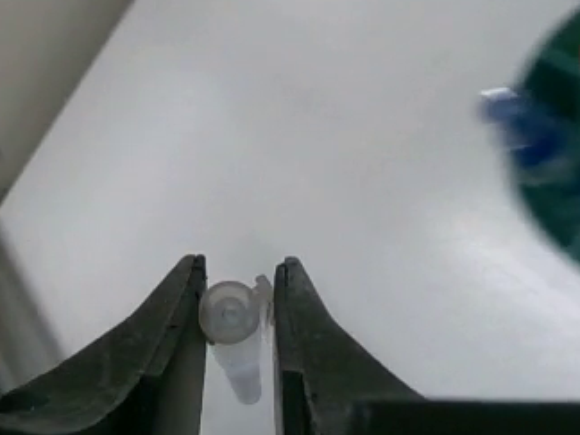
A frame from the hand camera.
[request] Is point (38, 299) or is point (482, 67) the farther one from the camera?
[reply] point (38, 299)
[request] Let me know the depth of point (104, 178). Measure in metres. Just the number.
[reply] 0.662
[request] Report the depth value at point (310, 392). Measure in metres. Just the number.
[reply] 0.080
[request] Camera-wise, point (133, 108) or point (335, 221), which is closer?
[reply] point (335, 221)
